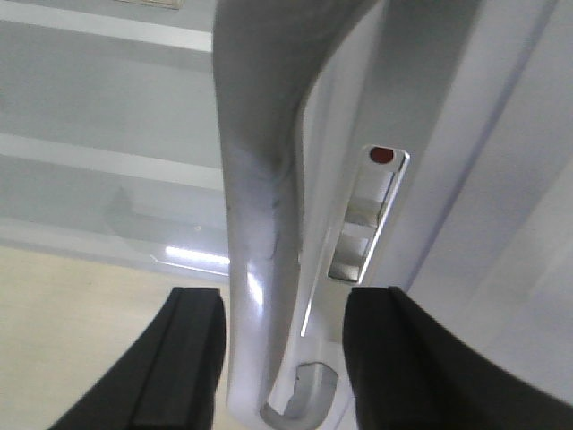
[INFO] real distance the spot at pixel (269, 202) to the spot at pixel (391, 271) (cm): 10.4
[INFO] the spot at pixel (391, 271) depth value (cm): 18.8
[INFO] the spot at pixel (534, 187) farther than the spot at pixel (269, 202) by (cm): 4.7
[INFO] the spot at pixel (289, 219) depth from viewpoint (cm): 10.7
